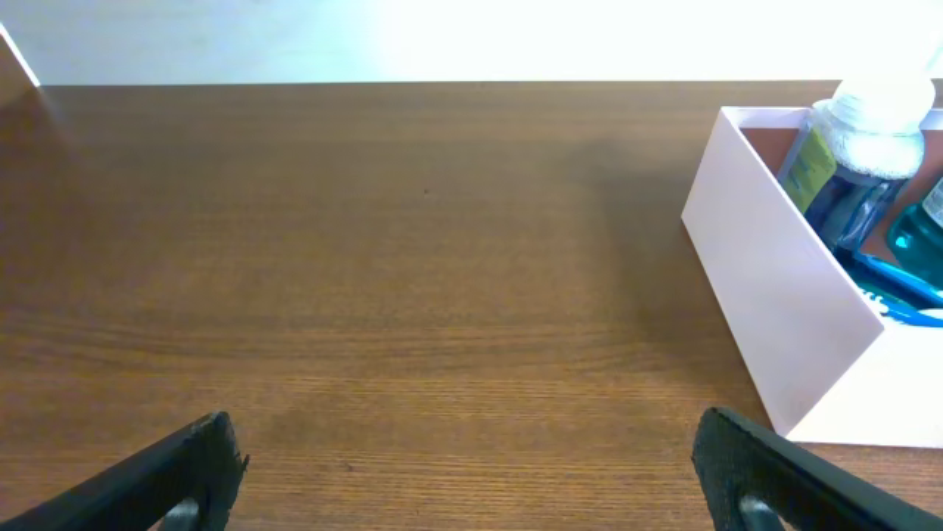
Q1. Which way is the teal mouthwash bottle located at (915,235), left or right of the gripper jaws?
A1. right

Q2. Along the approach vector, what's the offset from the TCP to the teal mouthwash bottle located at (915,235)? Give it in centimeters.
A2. 23.7

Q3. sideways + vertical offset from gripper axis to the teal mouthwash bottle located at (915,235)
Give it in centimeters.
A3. right 30.8, down 5.3

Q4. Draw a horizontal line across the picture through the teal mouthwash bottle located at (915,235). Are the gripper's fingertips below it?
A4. yes

